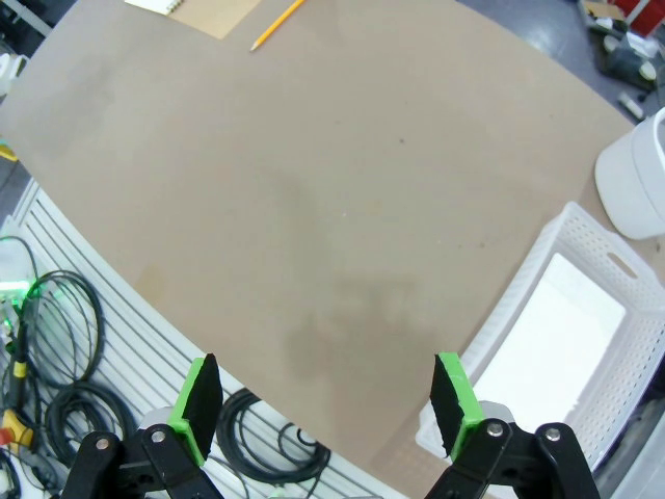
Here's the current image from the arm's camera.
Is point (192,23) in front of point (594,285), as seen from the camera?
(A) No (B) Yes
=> (A)
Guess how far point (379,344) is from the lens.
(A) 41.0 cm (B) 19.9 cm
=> (A)
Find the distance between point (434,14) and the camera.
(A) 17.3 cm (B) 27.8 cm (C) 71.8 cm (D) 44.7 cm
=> (D)
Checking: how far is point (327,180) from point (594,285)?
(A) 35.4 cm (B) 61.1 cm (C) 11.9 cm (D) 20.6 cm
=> (A)
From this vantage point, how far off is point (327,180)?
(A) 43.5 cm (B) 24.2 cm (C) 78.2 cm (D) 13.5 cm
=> (A)
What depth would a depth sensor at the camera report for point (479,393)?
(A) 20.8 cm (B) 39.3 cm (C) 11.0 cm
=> (B)
